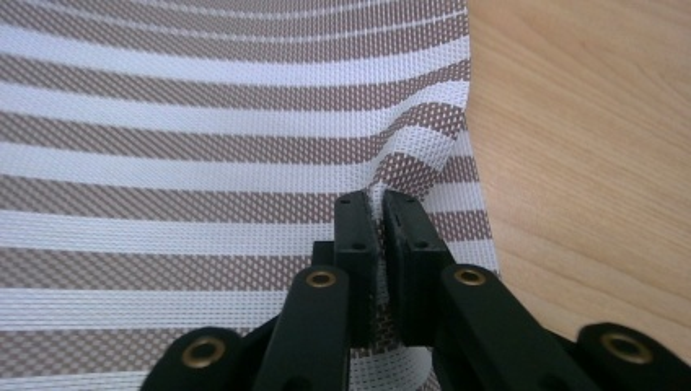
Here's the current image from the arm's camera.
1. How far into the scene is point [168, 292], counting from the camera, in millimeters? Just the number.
105
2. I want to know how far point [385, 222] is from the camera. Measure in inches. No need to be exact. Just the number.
4
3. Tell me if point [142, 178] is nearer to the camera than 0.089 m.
no
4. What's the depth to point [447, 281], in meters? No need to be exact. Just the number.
0.07
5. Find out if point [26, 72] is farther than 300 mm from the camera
no
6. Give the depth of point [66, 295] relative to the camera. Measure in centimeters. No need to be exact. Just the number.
11
